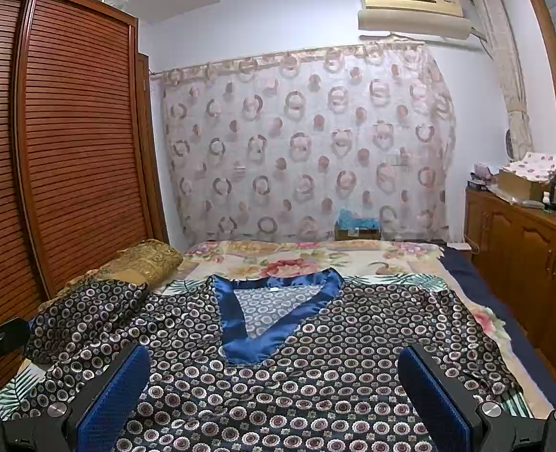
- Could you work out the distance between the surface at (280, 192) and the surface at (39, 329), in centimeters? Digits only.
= 199.2
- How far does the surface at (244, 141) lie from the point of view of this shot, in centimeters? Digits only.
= 219.2
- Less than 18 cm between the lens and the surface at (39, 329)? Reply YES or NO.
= NO.
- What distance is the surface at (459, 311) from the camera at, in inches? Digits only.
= 15.0
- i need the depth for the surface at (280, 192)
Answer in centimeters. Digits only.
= 224.3
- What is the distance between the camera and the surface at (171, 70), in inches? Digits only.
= 83.8
